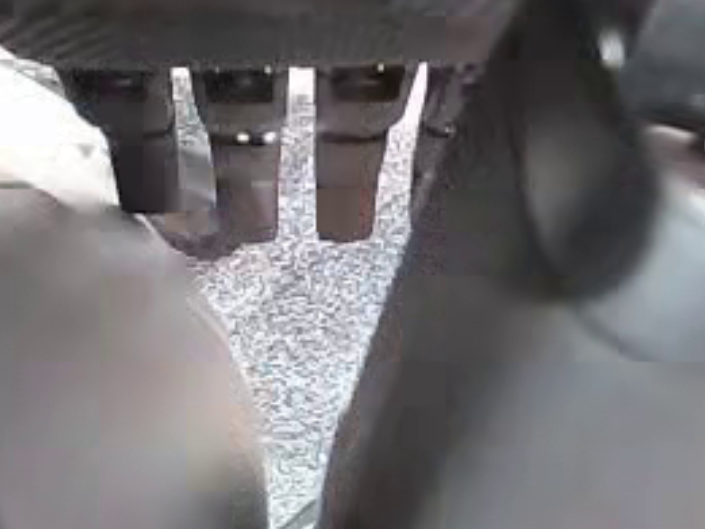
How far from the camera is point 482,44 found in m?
0.084

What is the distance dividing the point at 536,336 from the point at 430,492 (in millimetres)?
20

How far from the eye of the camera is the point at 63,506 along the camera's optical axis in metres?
0.075

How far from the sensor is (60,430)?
7.8 cm

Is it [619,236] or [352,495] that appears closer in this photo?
[619,236]

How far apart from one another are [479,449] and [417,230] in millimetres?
22

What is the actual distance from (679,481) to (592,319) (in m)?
0.017

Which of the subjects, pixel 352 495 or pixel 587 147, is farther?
pixel 352 495

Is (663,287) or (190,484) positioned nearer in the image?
(663,287)

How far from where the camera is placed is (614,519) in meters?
0.070

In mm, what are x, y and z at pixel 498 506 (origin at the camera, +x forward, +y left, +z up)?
(71, -12, -21)

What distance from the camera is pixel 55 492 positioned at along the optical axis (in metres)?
0.075

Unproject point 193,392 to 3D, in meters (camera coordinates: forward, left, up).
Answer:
(0.098, 0.019, -0.016)

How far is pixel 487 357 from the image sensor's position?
0.067 meters

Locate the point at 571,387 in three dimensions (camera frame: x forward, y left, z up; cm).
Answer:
(6.4, -1.7, -0.9)

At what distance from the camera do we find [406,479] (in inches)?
3.05

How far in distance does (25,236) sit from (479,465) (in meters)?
0.060

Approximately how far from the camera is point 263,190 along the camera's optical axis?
0.161 metres

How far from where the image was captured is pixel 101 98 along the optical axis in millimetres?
120
